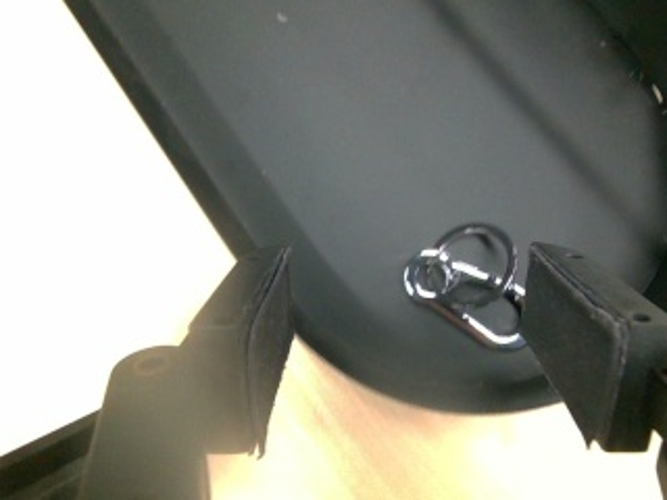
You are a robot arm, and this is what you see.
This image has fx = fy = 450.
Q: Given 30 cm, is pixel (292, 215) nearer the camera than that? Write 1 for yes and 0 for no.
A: 1
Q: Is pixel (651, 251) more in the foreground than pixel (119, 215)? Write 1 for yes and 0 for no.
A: 1
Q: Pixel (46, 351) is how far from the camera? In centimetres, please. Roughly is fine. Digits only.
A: 17
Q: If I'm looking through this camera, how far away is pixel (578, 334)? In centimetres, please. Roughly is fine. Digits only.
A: 8
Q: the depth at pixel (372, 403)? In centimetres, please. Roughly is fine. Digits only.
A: 16
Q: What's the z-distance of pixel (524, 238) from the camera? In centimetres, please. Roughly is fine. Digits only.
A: 16
